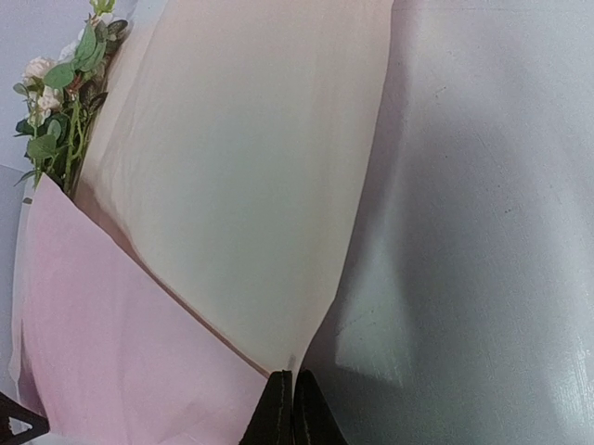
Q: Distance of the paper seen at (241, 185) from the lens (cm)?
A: 13.8 cm, roughly.
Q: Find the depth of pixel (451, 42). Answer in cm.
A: Roughly 9.1 cm from the viewpoint.
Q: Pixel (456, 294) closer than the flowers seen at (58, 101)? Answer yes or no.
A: yes
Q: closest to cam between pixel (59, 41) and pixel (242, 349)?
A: Pixel (242, 349), I think.
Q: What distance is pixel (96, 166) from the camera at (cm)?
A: 26.5 cm.
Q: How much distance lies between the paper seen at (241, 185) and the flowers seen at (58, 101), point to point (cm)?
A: Around 32.3 cm.
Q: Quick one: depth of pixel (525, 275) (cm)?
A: I'd say 6.8 cm.
